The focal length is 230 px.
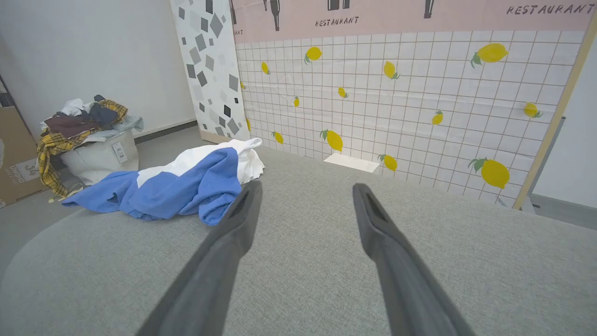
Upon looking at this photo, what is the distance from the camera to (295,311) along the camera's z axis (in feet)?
0.695

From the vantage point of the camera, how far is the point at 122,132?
1245mm

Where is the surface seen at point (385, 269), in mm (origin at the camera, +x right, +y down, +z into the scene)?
(28, 33, 73)

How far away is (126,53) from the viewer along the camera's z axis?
5.056 feet

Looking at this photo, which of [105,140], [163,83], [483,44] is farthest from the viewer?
[163,83]

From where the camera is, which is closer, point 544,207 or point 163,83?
point 544,207

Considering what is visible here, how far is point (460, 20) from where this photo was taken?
0.635 meters

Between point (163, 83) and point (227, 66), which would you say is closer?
point (227, 66)

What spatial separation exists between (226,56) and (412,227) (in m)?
1.256

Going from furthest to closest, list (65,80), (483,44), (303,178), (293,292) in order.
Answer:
(65,80) → (483,44) → (303,178) → (293,292)

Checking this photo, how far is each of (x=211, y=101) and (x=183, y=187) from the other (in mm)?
1283

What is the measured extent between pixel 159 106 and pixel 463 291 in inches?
83.67

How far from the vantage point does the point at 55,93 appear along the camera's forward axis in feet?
4.358

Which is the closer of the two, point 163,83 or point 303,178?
point 303,178

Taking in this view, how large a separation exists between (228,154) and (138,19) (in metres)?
1.860

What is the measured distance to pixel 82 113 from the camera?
107.5cm

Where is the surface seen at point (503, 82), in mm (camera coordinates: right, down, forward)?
(581, -240, 636)

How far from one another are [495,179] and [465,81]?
336 millimetres

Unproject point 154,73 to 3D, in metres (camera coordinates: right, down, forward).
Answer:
(-1.088, -0.707, 1.710)

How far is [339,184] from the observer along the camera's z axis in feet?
1.337

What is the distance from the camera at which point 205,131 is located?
1650 millimetres

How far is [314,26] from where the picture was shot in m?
0.885

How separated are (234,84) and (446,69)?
3.302 ft
